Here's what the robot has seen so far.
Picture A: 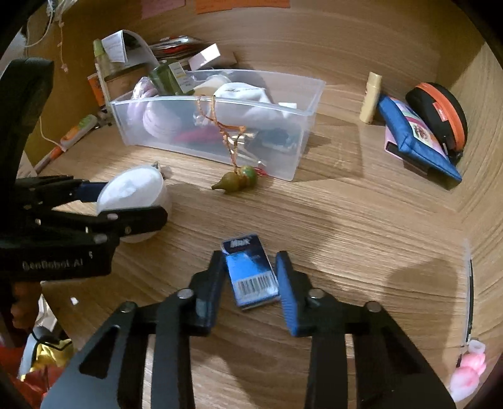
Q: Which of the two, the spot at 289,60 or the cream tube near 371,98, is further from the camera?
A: Looks like the spot at 289,60.
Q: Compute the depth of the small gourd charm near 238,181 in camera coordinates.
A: Roughly 168 millimeters.
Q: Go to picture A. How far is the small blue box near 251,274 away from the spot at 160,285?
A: Around 64 millimeters.
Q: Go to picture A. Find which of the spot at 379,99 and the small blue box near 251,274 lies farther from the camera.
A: That would be the spot at 379,99.
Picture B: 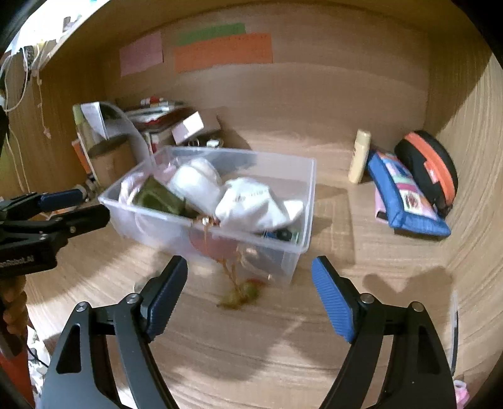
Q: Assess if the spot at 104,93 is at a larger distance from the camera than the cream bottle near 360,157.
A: yes
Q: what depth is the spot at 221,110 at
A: It's about 362 millimeters away.
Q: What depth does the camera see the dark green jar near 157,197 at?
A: Estimated at 193 millimeters.
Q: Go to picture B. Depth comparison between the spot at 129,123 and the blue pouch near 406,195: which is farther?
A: Probably the spot at 129,123.
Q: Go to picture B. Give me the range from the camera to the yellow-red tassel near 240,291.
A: Depth: 177 millimeters.
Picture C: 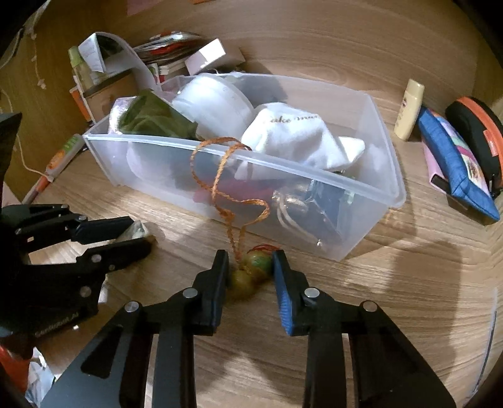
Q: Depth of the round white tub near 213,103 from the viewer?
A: About 120 millimeters.
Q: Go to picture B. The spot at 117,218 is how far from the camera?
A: 217 millimeters.
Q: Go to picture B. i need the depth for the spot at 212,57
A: Its depth is about 291 millimeters.
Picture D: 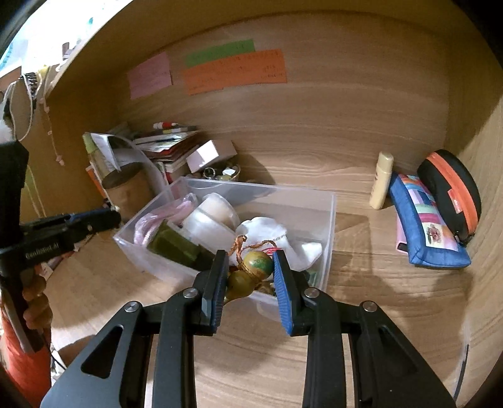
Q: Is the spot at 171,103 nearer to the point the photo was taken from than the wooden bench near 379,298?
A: no
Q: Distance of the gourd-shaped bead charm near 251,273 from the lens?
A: Its depth is about 114 millimeters.
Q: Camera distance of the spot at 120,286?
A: Maybe 238 millimeters.
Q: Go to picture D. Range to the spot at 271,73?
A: The depth is 273 millimeters.
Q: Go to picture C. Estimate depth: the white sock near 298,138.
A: I'd estimate 113 millimeters.
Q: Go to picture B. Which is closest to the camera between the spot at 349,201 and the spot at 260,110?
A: The spot at 349,201 is the nearer one.
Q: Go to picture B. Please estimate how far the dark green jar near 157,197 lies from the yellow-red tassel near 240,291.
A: Straight line: 130 millimeters.
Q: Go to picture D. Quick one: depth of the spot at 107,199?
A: 423 millimeters.
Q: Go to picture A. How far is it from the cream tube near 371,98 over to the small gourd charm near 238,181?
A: Close to 294 millimeters.
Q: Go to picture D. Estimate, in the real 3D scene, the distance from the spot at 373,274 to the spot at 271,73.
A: Just about 347 millimeters.
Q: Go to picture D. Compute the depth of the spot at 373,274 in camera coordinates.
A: 205 millimeters, roughly.
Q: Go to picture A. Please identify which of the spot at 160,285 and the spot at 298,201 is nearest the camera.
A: The spot at 160,285.
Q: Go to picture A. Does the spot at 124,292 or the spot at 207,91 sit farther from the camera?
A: Looks like the spot at 207,91.
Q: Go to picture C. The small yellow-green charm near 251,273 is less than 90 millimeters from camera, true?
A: no
